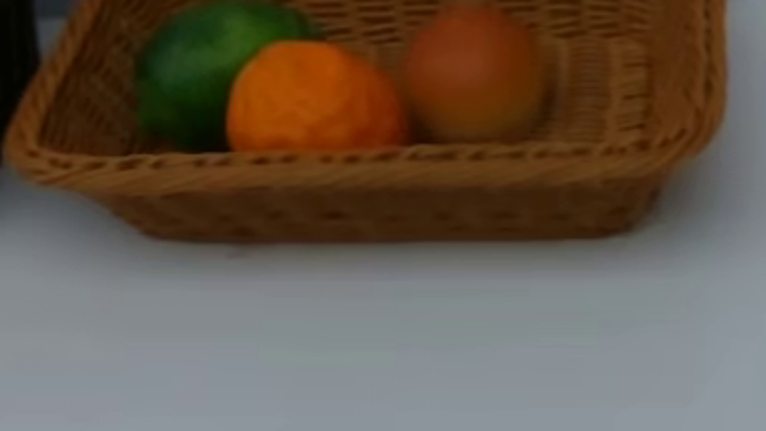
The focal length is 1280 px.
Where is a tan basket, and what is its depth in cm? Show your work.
Position in the image: (380, 195)
Edges: (30, 89), (726, 64)
Size in pixels = √((726 - 30)² + (89 - 64)²) = 696 px
Actual size ≈ 28.6 cm
Distance from the camera = focal length · actual size / size in pixels = 1280 · 28.6 / 696 = 52.6 cm
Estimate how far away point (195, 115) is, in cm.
54.7
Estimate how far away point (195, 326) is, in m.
0.53
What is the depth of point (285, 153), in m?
0.50
